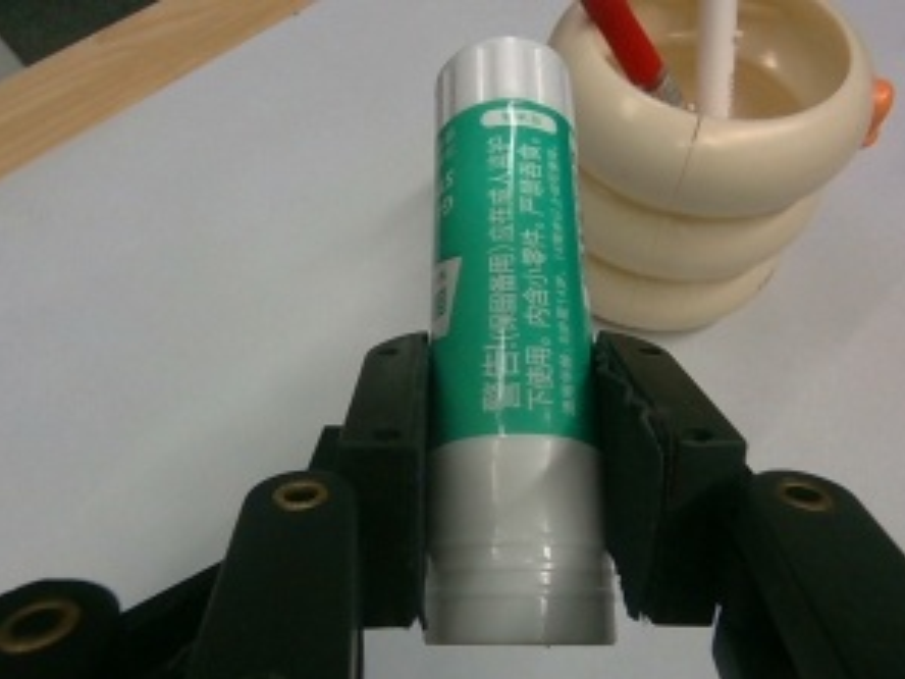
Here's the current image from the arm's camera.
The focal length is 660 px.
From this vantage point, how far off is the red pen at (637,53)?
About 20.9 cm
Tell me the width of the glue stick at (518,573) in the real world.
About 2.4 cm
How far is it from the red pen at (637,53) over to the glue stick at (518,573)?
About 18.5 cm
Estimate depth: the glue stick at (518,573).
About 8.2 cm
